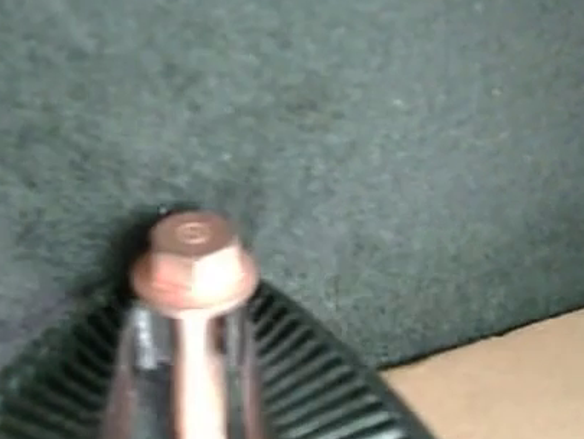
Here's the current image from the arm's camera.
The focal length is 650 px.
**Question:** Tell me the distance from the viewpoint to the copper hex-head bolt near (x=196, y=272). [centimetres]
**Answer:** Depth: 9.8 centimetres.

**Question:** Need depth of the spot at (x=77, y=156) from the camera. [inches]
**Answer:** Maybe 3.6 inches.

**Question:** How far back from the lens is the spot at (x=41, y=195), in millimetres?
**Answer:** Roughly 92 millimetres.

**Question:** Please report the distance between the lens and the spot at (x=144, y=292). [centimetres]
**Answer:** 10.1 centimetres or so.

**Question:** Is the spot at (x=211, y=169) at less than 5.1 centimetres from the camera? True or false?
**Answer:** False

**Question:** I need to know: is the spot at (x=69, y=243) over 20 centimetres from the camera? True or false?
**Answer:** False

